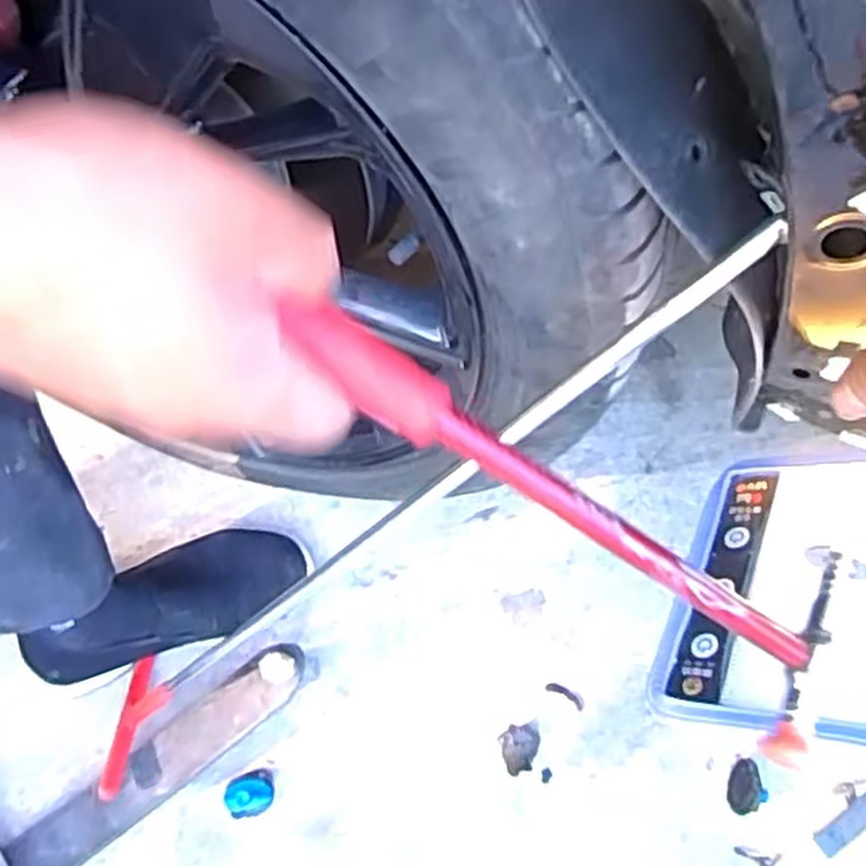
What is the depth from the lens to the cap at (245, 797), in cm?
73.3
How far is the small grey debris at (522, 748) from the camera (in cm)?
75.3
